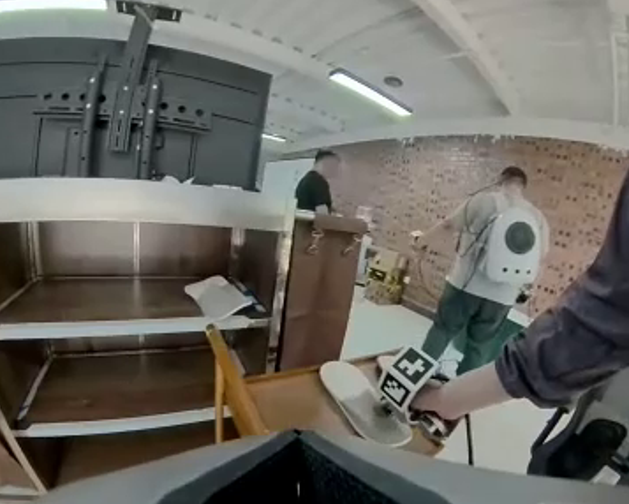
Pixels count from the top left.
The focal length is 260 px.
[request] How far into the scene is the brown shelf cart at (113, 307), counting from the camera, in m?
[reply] Depth: 0.517 m.
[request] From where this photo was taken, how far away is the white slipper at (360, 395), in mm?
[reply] Around 550 mm.
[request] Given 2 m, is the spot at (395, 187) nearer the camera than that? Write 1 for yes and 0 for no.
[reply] 0
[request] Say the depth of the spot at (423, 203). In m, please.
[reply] About 2.981 m.
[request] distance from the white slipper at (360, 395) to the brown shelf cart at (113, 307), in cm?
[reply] They're about 62.0 cm apart.
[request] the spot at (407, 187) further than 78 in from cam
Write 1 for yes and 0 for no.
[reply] 1
